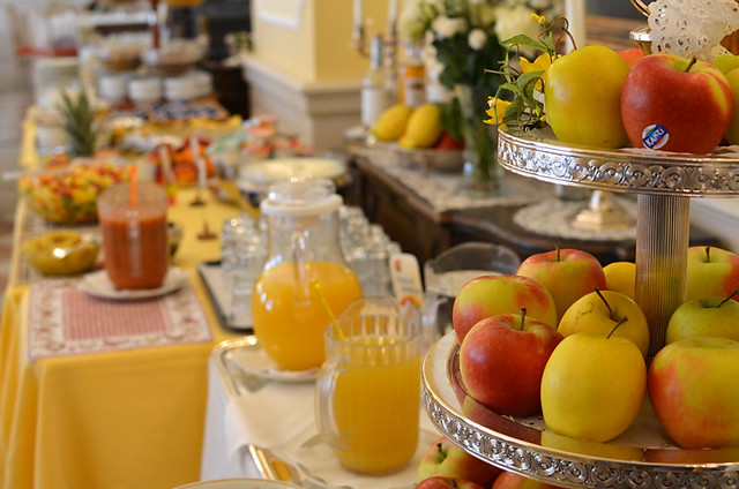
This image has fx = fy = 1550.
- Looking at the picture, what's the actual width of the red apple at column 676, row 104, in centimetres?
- 7.4 cm
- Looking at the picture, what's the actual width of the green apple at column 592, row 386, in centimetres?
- 8.2 cm
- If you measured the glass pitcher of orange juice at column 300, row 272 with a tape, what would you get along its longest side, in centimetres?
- 22.6 cm
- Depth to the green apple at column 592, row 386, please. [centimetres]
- 121.2 cm
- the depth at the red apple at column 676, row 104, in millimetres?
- 1206 mm
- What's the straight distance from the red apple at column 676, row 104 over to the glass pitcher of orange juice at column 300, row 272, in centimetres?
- 71.5 cm
